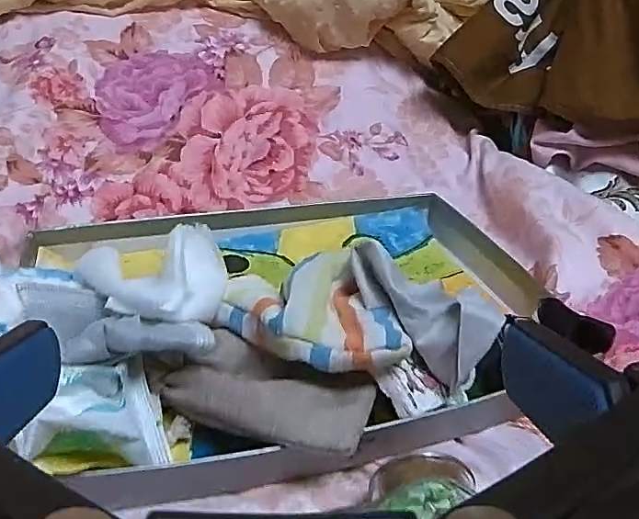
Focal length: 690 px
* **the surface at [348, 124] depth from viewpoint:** 27.7 inches.
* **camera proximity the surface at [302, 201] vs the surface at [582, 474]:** The surface at [582, 474].
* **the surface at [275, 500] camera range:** 13.6 inches.
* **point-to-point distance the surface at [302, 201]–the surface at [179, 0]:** 11.3 inches.
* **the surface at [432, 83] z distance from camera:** 30.5 inches.
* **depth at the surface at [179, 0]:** 28.6 inches.
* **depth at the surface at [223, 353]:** 15.5 inches.
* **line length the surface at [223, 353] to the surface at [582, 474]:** 13.1 inches.
